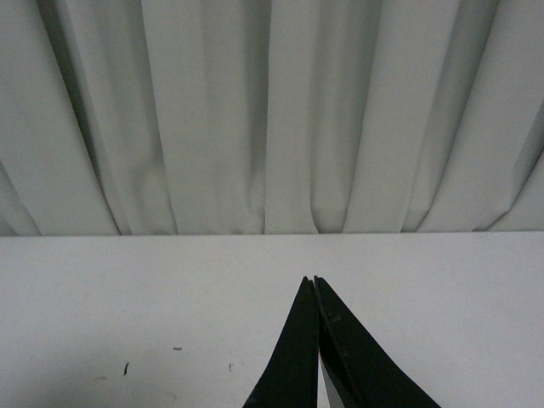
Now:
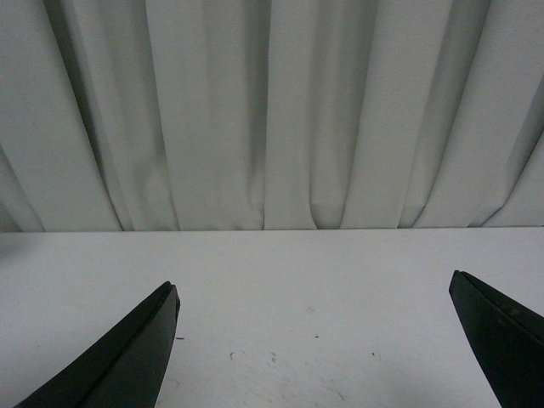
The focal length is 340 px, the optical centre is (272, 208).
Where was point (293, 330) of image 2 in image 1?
hidden
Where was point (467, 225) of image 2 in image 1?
[472, 229]
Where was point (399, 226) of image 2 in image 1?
[402, 230]
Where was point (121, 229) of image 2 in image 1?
[119, 233]
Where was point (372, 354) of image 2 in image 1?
hidden
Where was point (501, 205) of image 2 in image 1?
[507, 209]
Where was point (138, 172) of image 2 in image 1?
[135, 175]
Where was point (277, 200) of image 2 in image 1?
[278, 204]
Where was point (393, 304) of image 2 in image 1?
[397, 313]
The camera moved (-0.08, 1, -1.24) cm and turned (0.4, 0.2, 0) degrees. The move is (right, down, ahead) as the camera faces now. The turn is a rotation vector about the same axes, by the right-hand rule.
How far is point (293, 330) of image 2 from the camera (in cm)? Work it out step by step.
Same point in image 1: hidden, so can't triangulate
Depth ≈ 40.9 cm
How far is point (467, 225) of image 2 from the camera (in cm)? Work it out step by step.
Same point in image 1: (472, 229)
Lens distortion: small
Corrected for the turn = (472, 229) rotated by (-0.4, -0.2, 0) degrees = (470, 231)
Disparity in y = 231 - 225 = 6 px, too small to triangulate
Depth ≈ 57.7 cm
